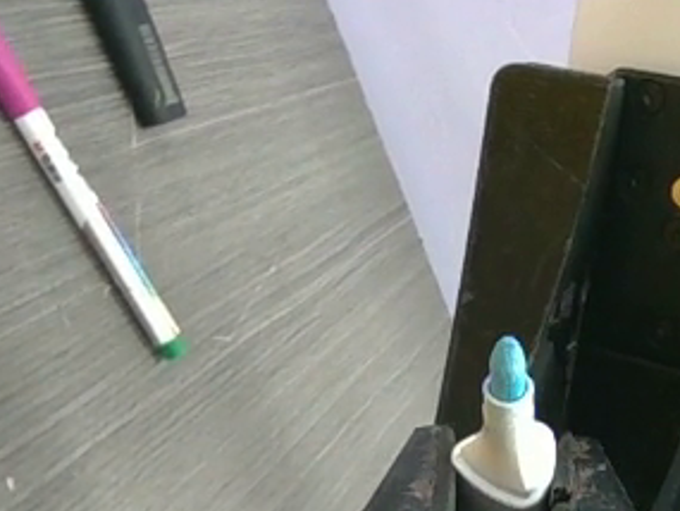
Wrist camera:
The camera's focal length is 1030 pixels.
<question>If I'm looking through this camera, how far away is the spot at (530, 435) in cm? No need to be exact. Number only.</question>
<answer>11</answer>
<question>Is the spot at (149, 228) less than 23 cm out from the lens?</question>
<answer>No.</answer>
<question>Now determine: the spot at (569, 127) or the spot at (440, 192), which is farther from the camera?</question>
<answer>spot at (440, 192)</answer>
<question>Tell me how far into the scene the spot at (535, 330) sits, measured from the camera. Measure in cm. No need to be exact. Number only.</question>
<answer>16</answer>
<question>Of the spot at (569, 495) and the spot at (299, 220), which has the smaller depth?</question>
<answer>spot at (569, 495)</answer>
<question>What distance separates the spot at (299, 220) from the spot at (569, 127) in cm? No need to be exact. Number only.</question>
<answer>37</answer>
